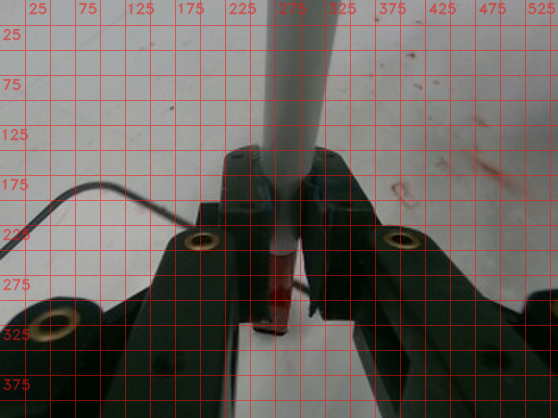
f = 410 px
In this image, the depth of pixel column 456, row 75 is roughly 226 millimeters.
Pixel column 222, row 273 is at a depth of 66 millimeters.
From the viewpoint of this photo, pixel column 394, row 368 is 73 millimeters away.
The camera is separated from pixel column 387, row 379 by 73 millimeters.
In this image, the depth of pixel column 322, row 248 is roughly 83 millimeters.
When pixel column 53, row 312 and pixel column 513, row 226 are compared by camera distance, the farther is pixel column 513, row 226.
